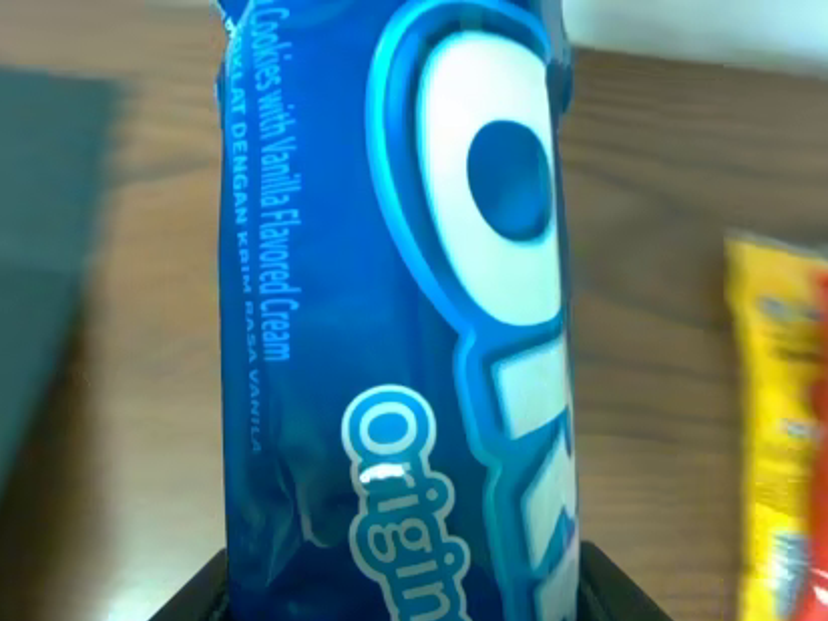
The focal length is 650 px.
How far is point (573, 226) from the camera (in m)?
0.27
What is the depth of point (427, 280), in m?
0.06
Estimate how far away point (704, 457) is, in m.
0.26
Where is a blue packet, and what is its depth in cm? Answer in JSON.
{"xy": [404, 535], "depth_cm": 6.3}
